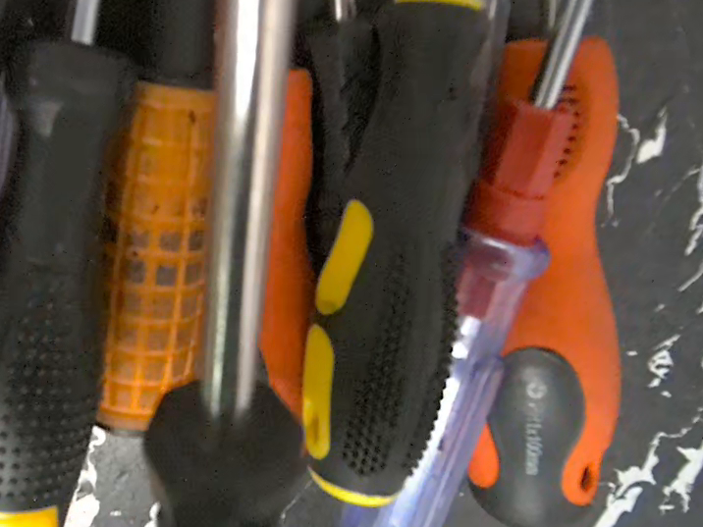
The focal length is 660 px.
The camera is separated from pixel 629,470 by 8.0 in.
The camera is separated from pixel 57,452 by 4.0 in.
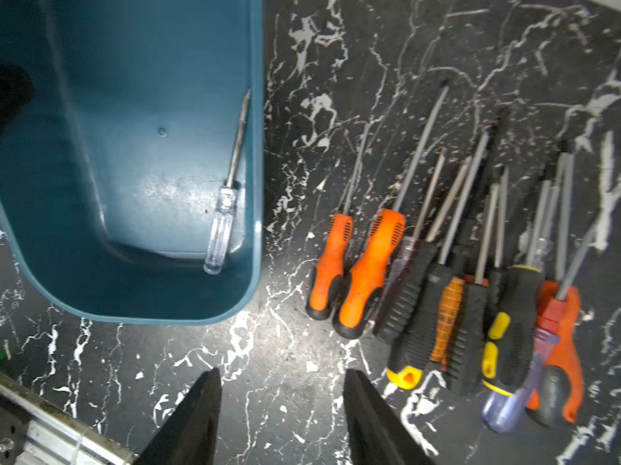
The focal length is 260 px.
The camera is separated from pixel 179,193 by 8.5 in.
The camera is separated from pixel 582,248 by 7.7 in.
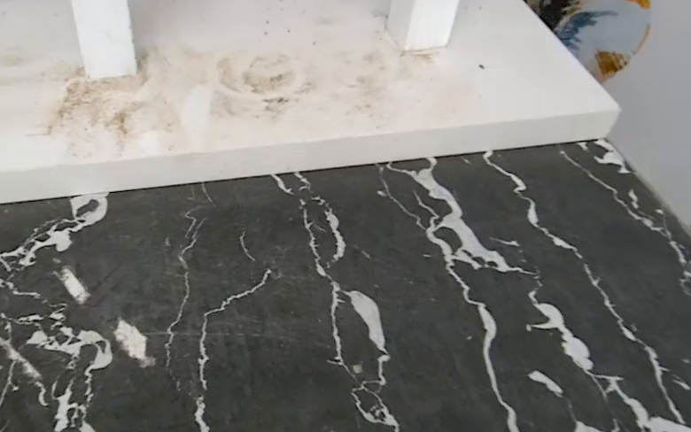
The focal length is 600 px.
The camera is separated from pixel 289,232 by 9.6 in.
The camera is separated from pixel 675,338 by 9.1 in.
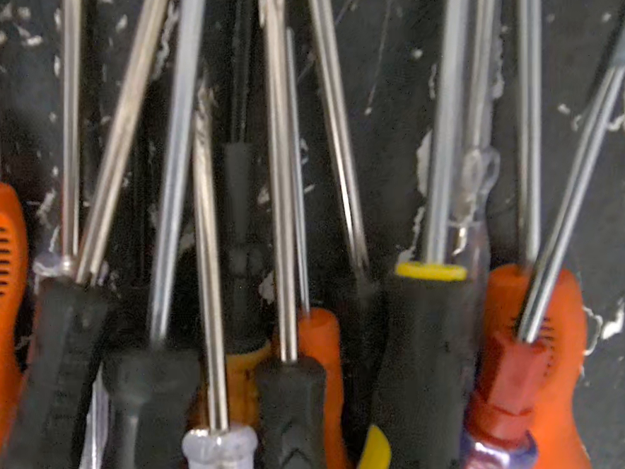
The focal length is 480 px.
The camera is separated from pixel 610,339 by 5.7 in.
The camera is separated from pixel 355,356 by 4.6 in.
